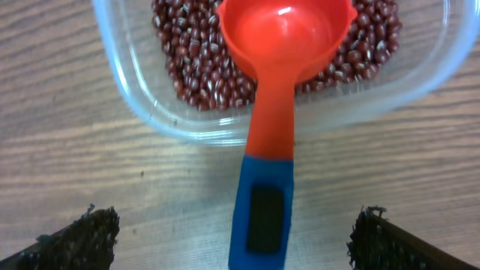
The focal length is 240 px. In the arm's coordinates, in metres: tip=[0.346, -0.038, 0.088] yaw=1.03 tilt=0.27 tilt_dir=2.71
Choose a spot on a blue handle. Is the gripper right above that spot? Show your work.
Blue handle: at (259, 241)
Going straight down, the gripper lands at: (237, 222)
Offset right in the picture: about 0.008 m
Offset up in the picture: about -0.006 m
Picture right, in the arm's axes = (cos(yaw), sin(yaw)) = (cos(1.03), sin(1.03)) = (0.515, 0.857)
Picture up, in the arm's axes = (-sin(yaw), cos(yaw)) = (-0.857, 0.515)
Move = offset right * picture right + offset up * picture up = 0.008 * (0.515, 0.857) + (-0.006) * (-0.857, 0.515) = (0.009, 0.004) m
New position = tip + move = (0.346, -0.038) + (0.009, 0.004) = (0.355, -0.034) m
Length of the move = sqrt(0.009^2 + 0.004^2) = 0.010 m
Lined up (within 0.02 m)? 0.010 < 0.02, so yes
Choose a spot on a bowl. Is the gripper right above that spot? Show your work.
Bowl: at (440, 21)
Going straight down, the gripper lands at: (237, 222)
Offset right in the picture: about 0.136 m
Offset up in the picture: about 0.100 m
Picture right, in the arm's axes = (cos(yaw), sin(yaw)) = (cos(1.03), sin(1.03)) = (0.515, 0.857)
Picture up, in the arm's axes = (-sin(yaw), cos(yaw)) = (-0.857, 0.515)
Move = offset right * picture right + offset up * picture up = 0.136 * (0.515, 0.857) + 0.100 * (-0.857, 0.515) = (-0.016, 0.168) m
New position = tip + move = (0.346, -0.038) + (-0.016, 0.168) = (0.330, 0.130) m
Length of the move = sqrt((-0.016)^2 + 0.168^2) = 0.169 m
Lined up (within 0.02 m)? 0.169 >= 0.02, so no
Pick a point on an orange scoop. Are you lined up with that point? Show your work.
Orange scoop: at (283, 34)
Going straight down, the gripper lands at: (237, 222)
Offset right in the picture: about 0.024 m
Offset up in the picture: about 0.086 m
Picture right, in the arm's axes = (cos(yaw), sin(yaw)) = (cos(1.03), sin(1.03)) = (0.515, 0.857)
Picture up, in the arm's axes = (-sin(yaw), cos(yaw)) = (-0.857, 0.515)
Move = offset right * picture right + offset up * picture up = 0.024 * (0.515, 0.857) + 0.086 * (-0.857, 0.515) = (-0.061, 0.065) m
New position = tip + move = (0.346, -0.038) + (-0.061, 0.065) = (0.285, 0.027) m
Length of the move = sqrt((-0.061)^2 + 0.065^2) = 0.089 m
Lined up (within 0.02 m)? 0.089 >= 0.02, so no
